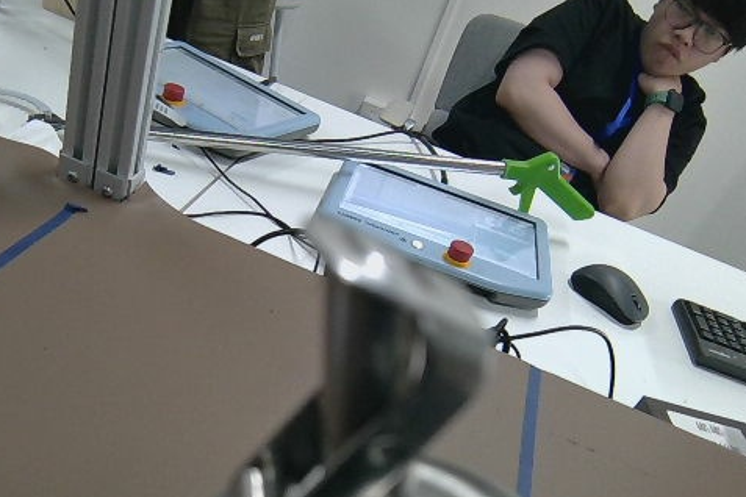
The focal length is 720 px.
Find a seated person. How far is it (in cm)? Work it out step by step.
Position in the image: (609, 92)
Opposite edges: (531, 22), (706, 119)
Span in pixels = sqrt((706 - 531)^2 + (119 - 22)^2) = 200 px
True span: about 42.5 cm
Depth = focal length * true span / span in pixels = 720 * 42.5 / 200 = 153.0 cm
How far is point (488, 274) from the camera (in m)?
0.860
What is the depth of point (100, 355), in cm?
47.3
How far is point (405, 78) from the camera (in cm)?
233.2
